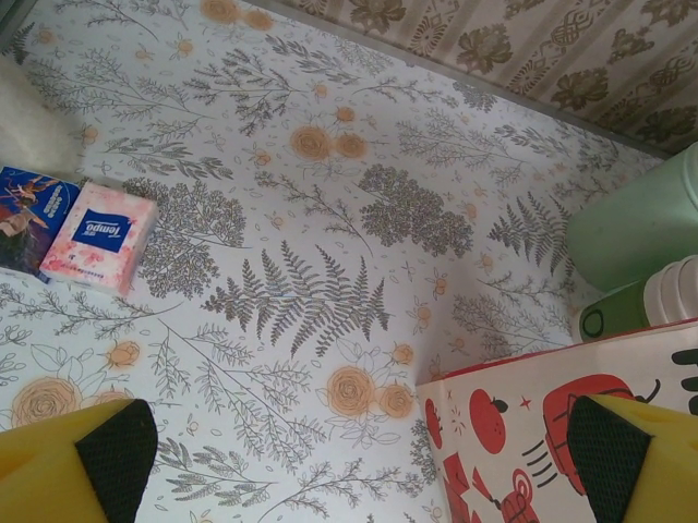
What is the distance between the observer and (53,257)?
11.62 inches

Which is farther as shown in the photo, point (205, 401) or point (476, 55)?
point (476, 55)

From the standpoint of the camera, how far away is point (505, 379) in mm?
242

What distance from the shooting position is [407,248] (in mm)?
412

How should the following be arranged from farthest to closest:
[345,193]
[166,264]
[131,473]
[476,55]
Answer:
[476,55] > [345,193] > [166,264] > [131,473]

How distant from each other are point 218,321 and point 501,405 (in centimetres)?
21.7

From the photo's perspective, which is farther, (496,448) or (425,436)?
(425,436)

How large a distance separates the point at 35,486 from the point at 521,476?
233 millimetres

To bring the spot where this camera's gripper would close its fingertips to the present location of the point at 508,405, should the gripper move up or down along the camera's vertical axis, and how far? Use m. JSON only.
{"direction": "down", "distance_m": 0.047}

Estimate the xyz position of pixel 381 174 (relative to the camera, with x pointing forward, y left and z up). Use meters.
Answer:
(0.434, -0.029, 0.089)

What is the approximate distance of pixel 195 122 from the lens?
1.292ft

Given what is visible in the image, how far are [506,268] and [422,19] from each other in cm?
30.7

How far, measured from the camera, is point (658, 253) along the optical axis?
15.28 inches

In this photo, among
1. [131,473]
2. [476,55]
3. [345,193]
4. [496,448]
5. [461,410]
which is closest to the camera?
[131,473]

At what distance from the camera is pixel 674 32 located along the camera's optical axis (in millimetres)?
461

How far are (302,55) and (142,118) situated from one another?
0.601 feet

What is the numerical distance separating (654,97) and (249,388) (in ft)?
1.96

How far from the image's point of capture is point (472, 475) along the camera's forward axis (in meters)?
0.28

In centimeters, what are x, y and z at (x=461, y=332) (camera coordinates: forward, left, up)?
(39.7, -10.2, -6.6)

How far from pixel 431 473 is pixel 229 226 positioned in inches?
10.53

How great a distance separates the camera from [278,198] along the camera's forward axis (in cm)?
39.1

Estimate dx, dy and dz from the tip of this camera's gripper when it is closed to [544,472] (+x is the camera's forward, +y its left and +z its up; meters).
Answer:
(0.118, -0.095, -0.072)

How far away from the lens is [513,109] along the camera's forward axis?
1.722 feet

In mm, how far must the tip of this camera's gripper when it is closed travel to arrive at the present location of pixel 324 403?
260

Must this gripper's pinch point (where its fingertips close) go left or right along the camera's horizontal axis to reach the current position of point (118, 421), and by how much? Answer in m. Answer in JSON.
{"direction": "left", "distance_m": 0.047}

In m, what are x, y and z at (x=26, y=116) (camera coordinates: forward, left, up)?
(0.301, 0.233, 0.105)

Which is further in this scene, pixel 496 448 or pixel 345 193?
pixel 345 193
